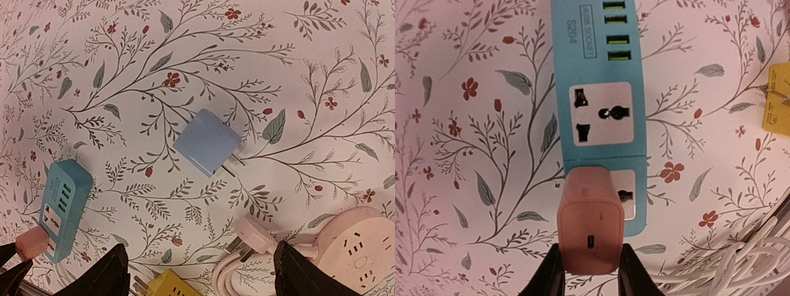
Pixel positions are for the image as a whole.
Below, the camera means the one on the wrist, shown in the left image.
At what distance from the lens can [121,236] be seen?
8.84 inches

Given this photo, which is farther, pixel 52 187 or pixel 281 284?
pixel 52 187

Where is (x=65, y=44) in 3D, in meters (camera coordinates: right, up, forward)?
(-0.180, 0.138, 0.223)

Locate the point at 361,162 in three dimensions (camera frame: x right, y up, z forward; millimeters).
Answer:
(158, -15, 162)

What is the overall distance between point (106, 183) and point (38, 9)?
327 millimetres

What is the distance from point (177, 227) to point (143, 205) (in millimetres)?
42

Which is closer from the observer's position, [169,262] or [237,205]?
[237,205]

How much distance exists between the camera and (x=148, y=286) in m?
0.204

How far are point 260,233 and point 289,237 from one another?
0.054 metres

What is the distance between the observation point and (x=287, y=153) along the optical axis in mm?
178

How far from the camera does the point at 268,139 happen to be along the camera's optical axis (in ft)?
0.594

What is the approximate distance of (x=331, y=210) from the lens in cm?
17.2

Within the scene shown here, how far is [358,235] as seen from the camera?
0.463ft

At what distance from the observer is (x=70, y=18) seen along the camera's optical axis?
0.220 metres

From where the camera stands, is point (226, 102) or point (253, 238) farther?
point (226, 102)

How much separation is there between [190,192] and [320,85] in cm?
16.0

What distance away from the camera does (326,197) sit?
0.173 m

